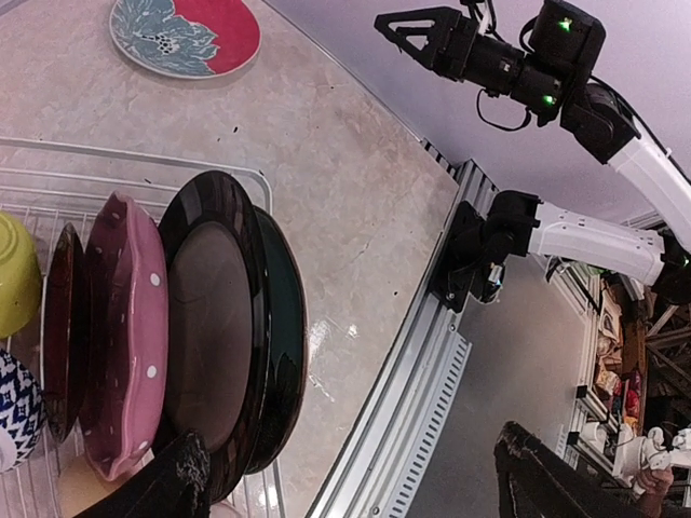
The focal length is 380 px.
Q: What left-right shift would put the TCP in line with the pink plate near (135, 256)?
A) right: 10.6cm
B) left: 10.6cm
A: B) left: 10.6cm
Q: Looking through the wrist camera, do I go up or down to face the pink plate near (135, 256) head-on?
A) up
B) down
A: A) up
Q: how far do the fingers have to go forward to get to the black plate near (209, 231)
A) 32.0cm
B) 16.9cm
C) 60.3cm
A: B) 16.9cm
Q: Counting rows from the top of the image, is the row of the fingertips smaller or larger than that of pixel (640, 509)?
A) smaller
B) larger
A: A) smaller
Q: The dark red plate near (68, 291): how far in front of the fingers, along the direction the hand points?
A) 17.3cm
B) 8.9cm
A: B) 8.9cm
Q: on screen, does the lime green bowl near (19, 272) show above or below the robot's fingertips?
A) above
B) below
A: A) above
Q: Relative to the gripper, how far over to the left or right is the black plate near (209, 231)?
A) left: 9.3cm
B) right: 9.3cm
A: A) left: 9.3cm
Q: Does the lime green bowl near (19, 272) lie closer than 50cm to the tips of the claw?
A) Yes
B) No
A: A) Yes
